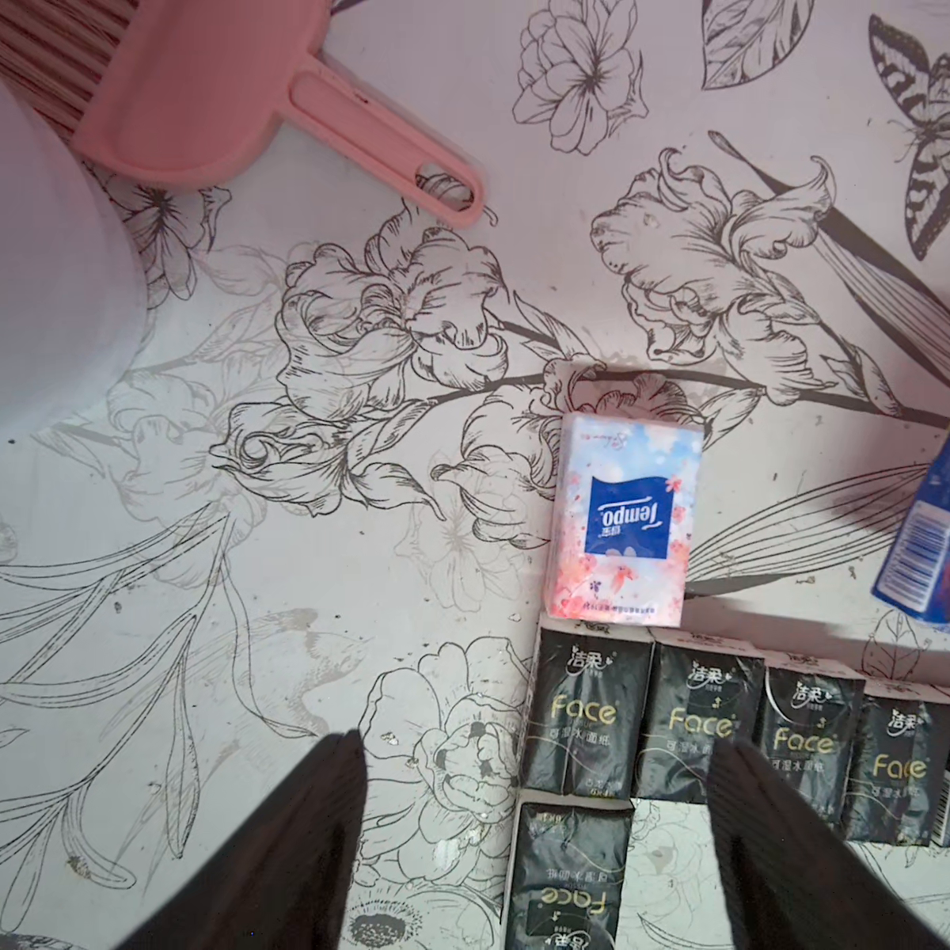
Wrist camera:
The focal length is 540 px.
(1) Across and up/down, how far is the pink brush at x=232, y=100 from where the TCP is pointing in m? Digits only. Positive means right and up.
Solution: (-0.114, +0.112)
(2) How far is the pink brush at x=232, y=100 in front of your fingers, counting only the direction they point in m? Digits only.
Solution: 0.169
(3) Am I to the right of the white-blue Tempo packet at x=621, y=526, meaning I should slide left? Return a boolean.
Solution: false
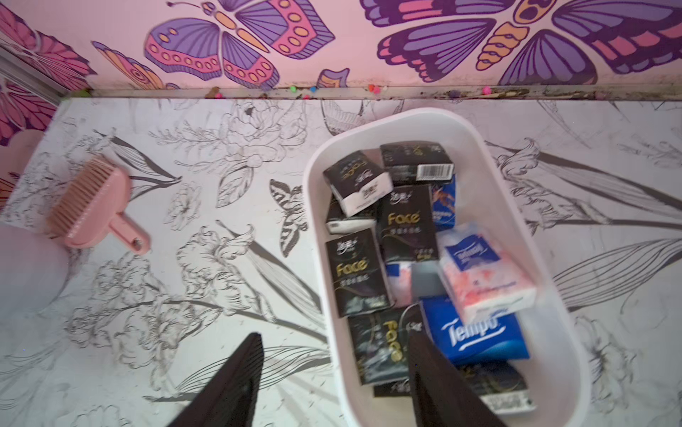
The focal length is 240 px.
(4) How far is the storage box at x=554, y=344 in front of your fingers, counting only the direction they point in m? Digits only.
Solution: 0.047
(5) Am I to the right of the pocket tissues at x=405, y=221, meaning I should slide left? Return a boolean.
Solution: false
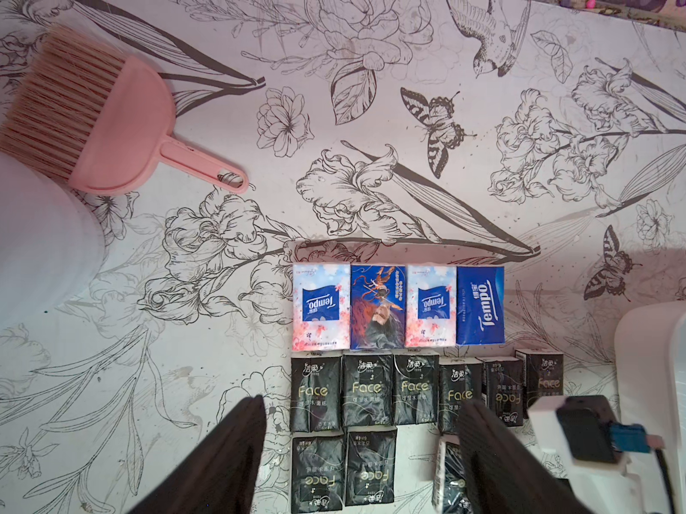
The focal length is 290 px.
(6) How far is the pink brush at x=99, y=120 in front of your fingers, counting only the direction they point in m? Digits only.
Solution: 0.210
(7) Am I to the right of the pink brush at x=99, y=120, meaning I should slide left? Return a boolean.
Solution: true
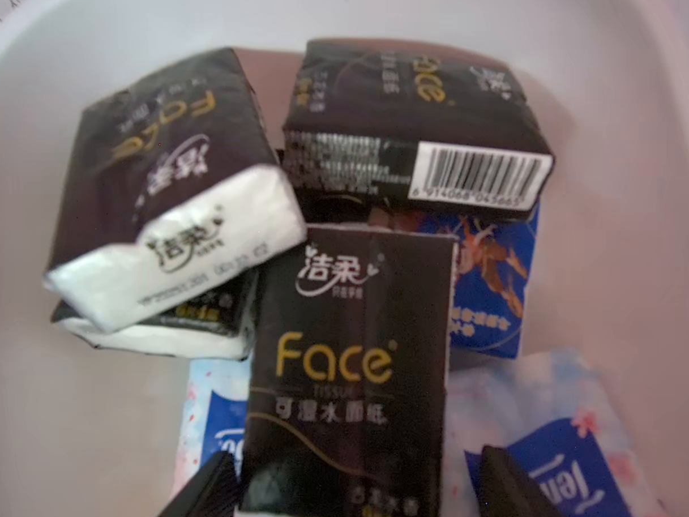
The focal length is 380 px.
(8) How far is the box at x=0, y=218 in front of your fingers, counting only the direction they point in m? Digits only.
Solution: 0.019
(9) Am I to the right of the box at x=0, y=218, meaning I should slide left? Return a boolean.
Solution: true
